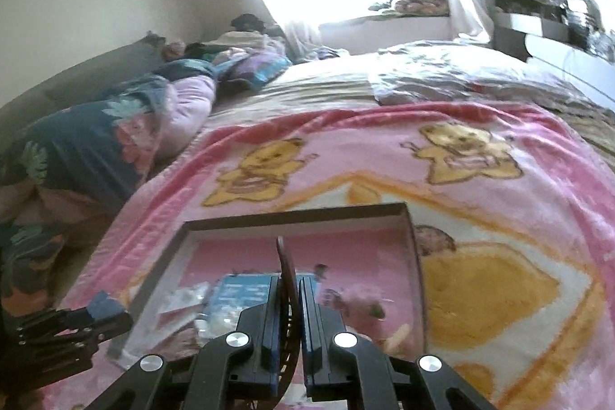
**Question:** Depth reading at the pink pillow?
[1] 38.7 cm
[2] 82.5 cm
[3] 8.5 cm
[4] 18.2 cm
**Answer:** [2] 82.5 cm

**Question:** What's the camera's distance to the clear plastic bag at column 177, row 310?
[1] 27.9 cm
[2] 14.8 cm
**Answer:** [1] 27.9 cm

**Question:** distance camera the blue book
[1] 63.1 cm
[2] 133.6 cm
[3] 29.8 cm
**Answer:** [3] 29.8 cm

